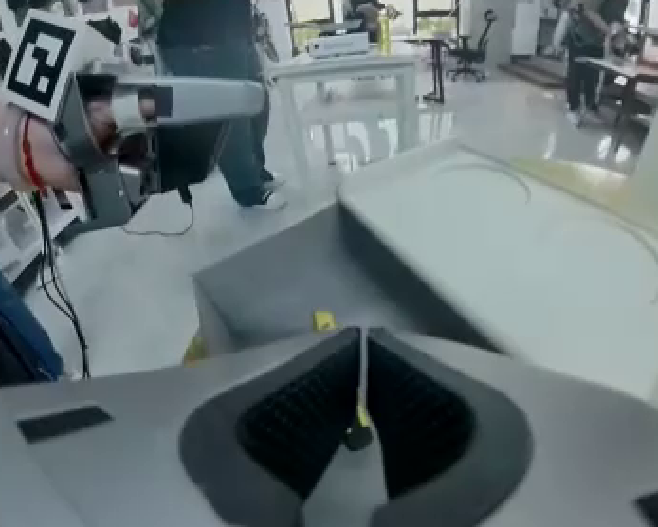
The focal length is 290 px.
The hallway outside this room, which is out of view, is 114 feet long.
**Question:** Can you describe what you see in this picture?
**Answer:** My gripper is in front of a grey open bin beside a pale surface, with a hand-held device with a marker tag at the left and people, tables and a chair in a bright room behind.

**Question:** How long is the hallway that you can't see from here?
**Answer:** The hallway is 114 feet long.

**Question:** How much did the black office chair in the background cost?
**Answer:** Can't tell from the photo

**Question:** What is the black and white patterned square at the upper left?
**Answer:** A fiducial marker tag

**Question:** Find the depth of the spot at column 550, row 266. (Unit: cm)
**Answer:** 14.2 centimetres

